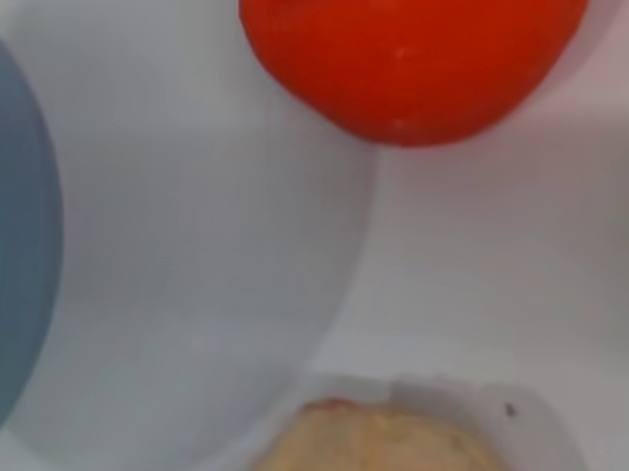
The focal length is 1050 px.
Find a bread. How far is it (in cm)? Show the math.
Pixel: (440, 457)
Edges: (271, 449), (487, 449)
Apparent size = 487 - 271 = 216 px
Physical size ≈ 4.8 cm
Distance = focal length × physical size / apparent size = 1050 × 4.8 / 216 = 23.3 cm
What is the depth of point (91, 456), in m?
0.278
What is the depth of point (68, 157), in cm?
32.9
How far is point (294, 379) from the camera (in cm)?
25.2
